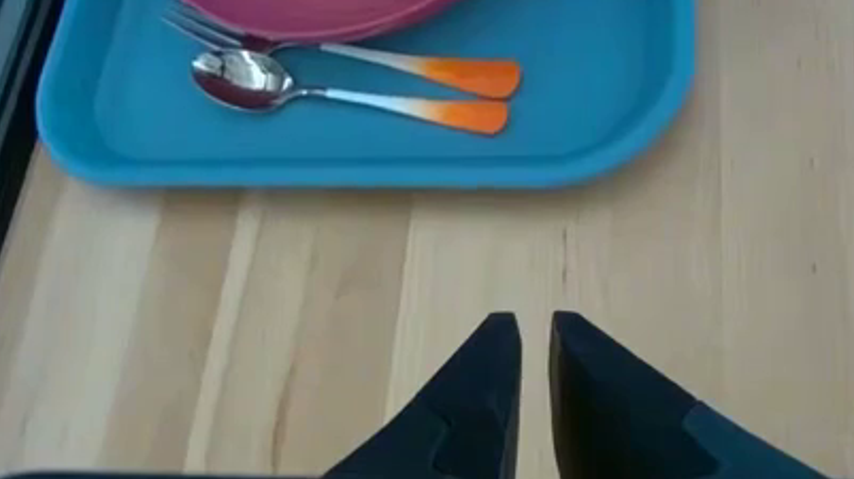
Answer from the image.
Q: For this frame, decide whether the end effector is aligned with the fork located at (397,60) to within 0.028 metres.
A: No.
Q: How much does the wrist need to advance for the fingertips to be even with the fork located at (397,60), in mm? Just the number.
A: 267
